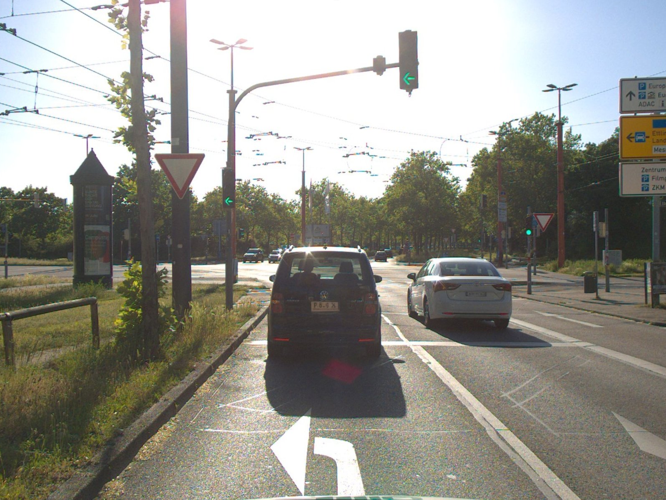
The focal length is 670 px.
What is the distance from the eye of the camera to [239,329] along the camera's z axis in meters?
12.4

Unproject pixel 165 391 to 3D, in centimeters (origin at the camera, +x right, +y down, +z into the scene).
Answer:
(-169, 135, 676)

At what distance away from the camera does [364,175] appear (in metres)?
35.7

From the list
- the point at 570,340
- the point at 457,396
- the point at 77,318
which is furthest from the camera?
the point at 77,318

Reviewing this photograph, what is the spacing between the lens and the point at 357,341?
934cm

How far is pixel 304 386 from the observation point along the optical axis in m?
7.81

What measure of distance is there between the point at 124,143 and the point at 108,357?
2.71m

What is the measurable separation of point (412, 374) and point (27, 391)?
4.73 meters

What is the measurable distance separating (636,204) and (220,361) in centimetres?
6439

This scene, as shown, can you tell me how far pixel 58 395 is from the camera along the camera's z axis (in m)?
5.53

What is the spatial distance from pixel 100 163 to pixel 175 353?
1979cm

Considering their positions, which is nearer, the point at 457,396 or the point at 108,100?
the point at 457,396

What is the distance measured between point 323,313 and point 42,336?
5.29 meters

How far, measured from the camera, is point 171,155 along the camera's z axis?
11.3 metres

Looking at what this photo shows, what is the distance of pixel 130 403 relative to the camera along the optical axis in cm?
618

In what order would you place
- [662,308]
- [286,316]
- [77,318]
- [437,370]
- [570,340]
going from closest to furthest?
[437,370]
[286,316]
[570,340]
[77,318]
[662,308]

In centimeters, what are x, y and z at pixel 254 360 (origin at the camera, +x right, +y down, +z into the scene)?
(-113, 152, 969)

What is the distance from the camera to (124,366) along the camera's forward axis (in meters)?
7.75

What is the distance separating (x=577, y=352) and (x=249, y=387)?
575 centimetres

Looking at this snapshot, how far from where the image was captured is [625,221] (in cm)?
7007

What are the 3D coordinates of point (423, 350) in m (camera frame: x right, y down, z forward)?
(1.44, 1.54, 10.79)

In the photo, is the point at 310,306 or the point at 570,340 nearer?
the point at 310,306

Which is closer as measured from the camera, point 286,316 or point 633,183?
point 286,316
